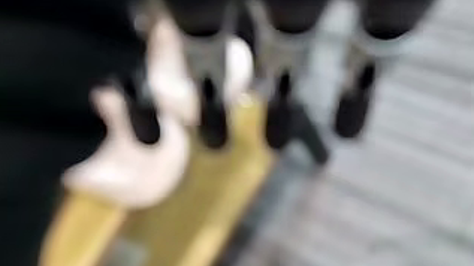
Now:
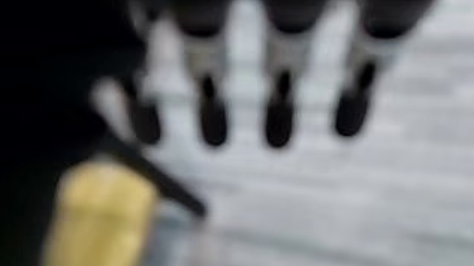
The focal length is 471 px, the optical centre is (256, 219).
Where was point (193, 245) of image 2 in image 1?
[306, 190]
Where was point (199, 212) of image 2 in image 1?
[320, 159]
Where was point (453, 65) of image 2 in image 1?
out of view
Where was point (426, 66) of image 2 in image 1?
out of view
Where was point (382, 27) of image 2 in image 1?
on the gripper
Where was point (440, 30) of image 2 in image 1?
out of view
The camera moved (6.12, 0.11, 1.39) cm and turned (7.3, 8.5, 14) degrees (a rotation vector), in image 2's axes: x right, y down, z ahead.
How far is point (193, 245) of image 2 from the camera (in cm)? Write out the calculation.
Match in image 1: (306, 190)
Lens distortion: small
Corrected for the turn = (306, 190) rotated by (-7.3, -8.5, -14) degrees = (235, 247)
Shift in x = 235 - 193 = 42 px
Pixels from centre = 235 - 256 = -21 px
Depth = (focal length * move right - pixels from centre * move ahead) / shift = (471 * 6.12 - (-21) * 1.39) / 42 = (2882.52 - (-29.19)) / 42 = 2911.71 / 42 = 69.3 cm
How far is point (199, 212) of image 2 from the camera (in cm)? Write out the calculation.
Match in image 1: (320, 159)
Lens distortion: small
Corrected for the turn = (320, 159) rotated by (-7.3, -8.5, -14) degrees = (241, 214)
Shift in x = 241 - 199 = 42 px
Pixels from centre = 241 - 256 = -15 px
Depth = (focal length * move right - pixels from centre * move ahead) / shift = (471 * 6.12 - (-15) * 1.39) / 42 = (2882.52 - (-20.85)) / 42 = 2903.37 / 42 = 69.1 cm
